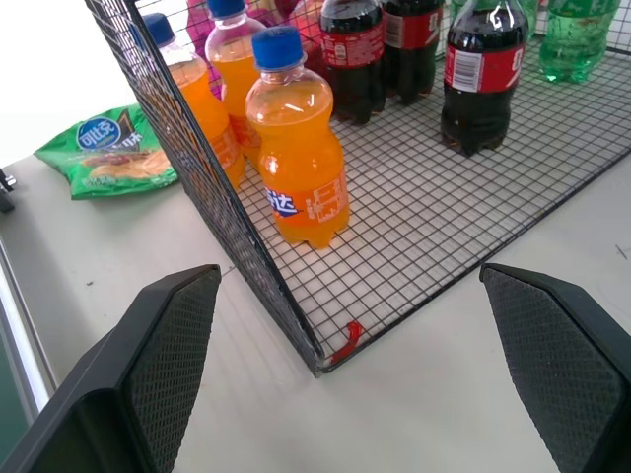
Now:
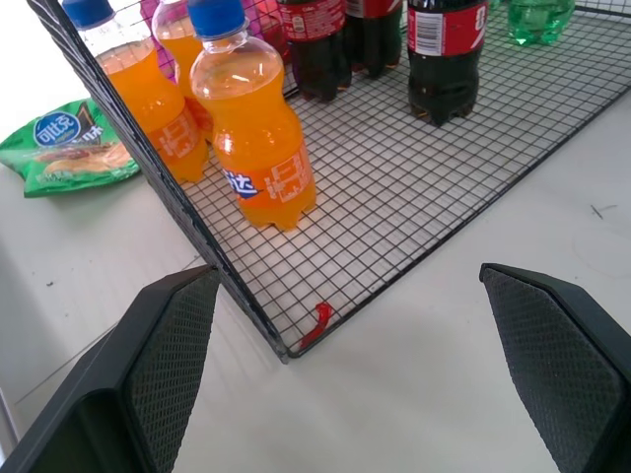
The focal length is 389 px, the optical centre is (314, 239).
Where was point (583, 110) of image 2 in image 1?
[610, 151]
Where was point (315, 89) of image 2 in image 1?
[349, 112]
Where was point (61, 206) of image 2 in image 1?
[101, 209]
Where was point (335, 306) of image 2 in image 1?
[365, 326]
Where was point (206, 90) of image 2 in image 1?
[260, 115]
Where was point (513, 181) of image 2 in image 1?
[540, 216]
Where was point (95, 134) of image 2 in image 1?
[134, 141]
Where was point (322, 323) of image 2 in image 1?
[353, 341]
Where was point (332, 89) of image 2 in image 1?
[366, 113]
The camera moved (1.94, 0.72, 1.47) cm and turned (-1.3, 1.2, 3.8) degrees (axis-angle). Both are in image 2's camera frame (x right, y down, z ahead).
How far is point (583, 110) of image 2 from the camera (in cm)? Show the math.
Match in image 1: (610, 151)
Lens distortion: too large to triangulate
Estimated depth ≈ 33.1 cm
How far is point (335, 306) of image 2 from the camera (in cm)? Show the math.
Match in image 1: (365, 326)
Lens distortion: small
Corrected for the turn = (365, 326) rotated by (1.3, -1.2, -3.8) degrees = (362, 313)
Shift in x = 362 - 335 = 27 px
Pixels from centre = 362 - 314 = 48 px
Depth = (focal length · move right - pixels from centre · move ahead) / shift = (389 · 1.94 - 48 · 1.47) / 27 = (754.66 - 70.56) / 27 = 684.1 / 27 = 25.3 cm
